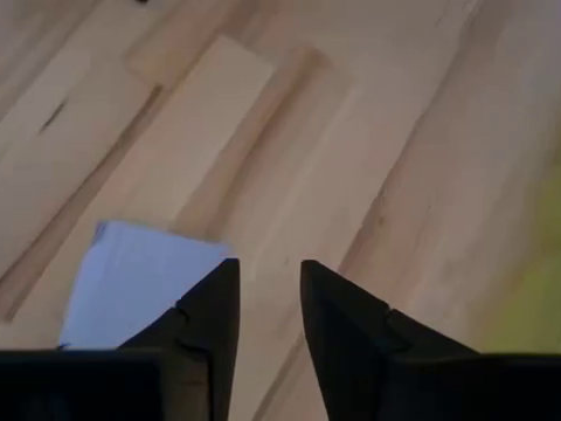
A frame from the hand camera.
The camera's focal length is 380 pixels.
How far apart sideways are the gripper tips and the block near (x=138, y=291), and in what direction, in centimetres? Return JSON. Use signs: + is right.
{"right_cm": -6.3}
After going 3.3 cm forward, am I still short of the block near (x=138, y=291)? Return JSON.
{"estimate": true}
